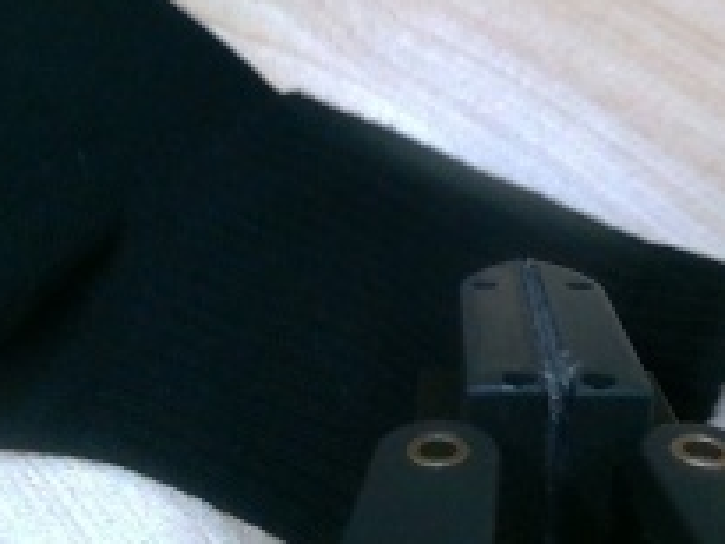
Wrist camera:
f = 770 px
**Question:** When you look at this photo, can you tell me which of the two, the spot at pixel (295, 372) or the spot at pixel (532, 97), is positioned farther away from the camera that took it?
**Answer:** spot at pixel (532, 97)

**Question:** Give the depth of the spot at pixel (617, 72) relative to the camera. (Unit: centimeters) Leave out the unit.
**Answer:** 15.0

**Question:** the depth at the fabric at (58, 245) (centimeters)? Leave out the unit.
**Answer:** 13.5

